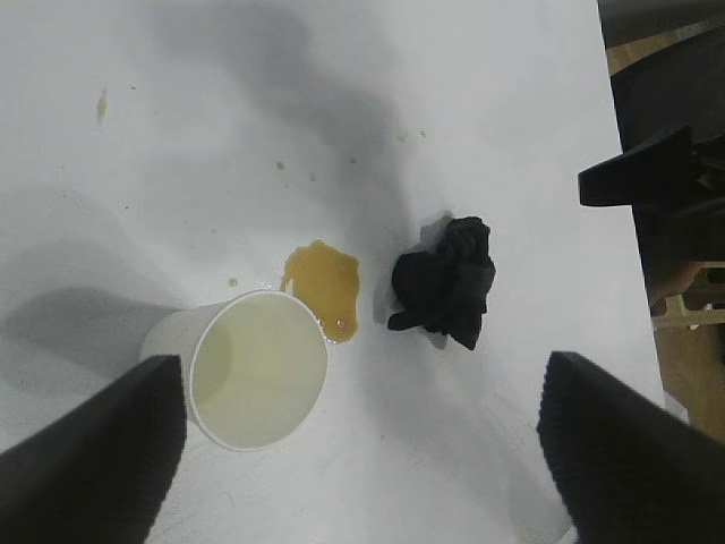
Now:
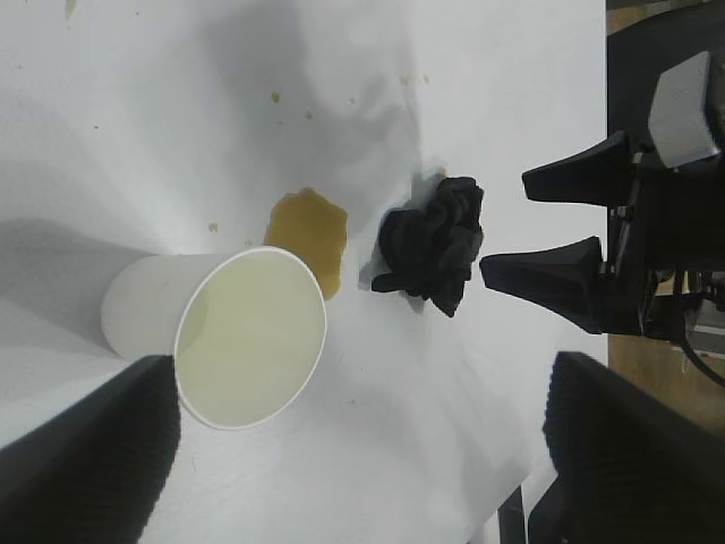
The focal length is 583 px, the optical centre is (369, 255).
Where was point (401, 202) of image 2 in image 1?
[410, 245]
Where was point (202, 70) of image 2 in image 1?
[213, 151]
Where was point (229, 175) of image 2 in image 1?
[243, 236]
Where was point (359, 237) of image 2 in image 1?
[372, 281]
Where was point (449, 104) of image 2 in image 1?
[448, 153]
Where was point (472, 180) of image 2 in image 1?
[478, 219]
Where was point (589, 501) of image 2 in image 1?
on the gripper
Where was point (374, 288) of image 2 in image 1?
[390, 326]
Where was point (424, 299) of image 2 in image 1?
[443, 335]
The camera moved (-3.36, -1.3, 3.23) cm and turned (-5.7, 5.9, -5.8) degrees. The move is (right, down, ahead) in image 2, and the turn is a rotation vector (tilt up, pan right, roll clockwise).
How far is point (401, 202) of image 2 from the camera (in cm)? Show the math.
In image 1: (410, 245)
Lens distortion: small
Corrected for the turn = (410, 245) rotated by (5.7, -5.9, 5.8) degrees = (354, 188)
Parallax in x = 354 - 401 = -47 px
Pixels from centre = 354 - 369 = -15 px
Depth = (focal length * move right - pixels from centre * move ahead) / parallax = (583 * (-3.36) - (-15) * 3.23) / (-47) = (-1958.88 - (-48.45)) / (-47) = -1910.43 / (-47) = 40.6 cm
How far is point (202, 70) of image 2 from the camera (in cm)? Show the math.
In image 1: (213, 151)
Lens distortion: small
Corrected for the turn = (213, 151) rotated by (5.7, -5.9, 5.8) degrees = (157, 66)
Parallax in x = 157 - 202 = -45 px
Pixels from centre = 157 - 369 = -212 px
Depth = (focal length * move right - pixels from centre * move ahead) / parallax = (583 * (-3.36) - (-212) * 3.23) / (-45) = (-1958.88 - (-684.76)) / (-45) = -1274.12 / (-45) = 28.3 cm
